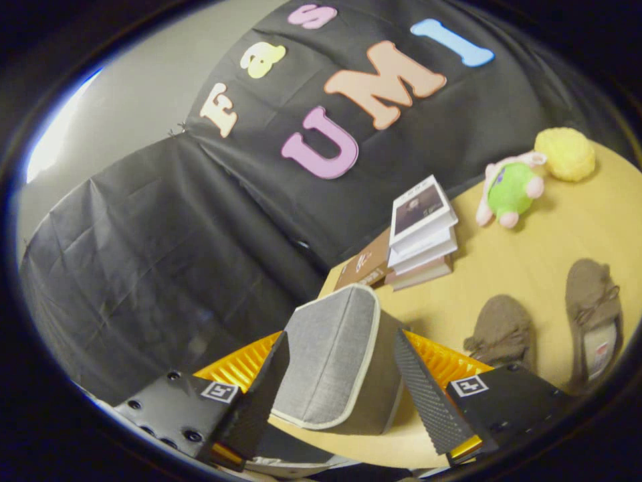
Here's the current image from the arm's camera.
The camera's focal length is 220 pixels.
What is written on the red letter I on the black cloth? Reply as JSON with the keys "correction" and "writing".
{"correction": "The letter I is blue, not red.", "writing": null}
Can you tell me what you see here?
Your gripper is around a grey fabric object on a light wooden table that also holds a stack of books, a pair of brown shoes and soft toys, with colourful letters on a black cloth behind.
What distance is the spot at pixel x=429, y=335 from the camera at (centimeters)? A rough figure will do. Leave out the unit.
36
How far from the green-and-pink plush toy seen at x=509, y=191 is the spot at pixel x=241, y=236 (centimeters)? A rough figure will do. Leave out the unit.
110
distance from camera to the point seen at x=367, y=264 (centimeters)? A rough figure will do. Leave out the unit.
63
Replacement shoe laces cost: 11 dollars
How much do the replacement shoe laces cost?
The replacement shoe laces cost 11 dollars.
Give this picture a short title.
Gripper at a Cluttered Table
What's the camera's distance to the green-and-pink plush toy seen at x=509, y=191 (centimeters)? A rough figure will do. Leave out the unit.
31
